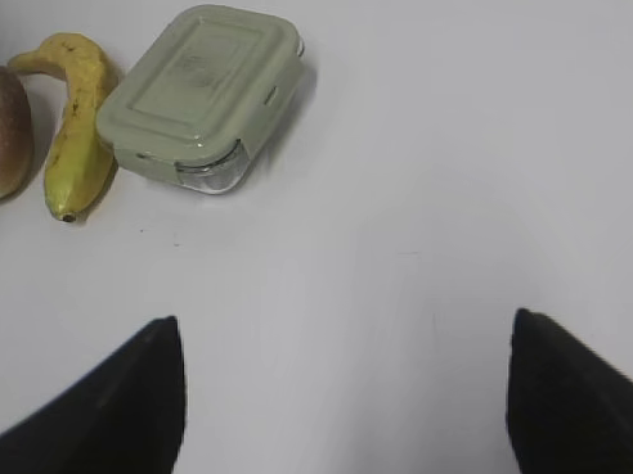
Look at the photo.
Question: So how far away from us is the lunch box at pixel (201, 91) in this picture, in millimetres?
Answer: 415 mm

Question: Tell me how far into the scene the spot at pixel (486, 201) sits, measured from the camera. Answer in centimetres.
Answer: 41.6 cm

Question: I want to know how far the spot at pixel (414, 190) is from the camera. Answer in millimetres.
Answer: 428 mm

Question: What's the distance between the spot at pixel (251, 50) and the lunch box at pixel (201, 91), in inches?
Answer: 1.9 in

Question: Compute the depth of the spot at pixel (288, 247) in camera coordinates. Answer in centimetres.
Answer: 41.5 cm

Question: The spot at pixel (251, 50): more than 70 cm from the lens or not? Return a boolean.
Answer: False

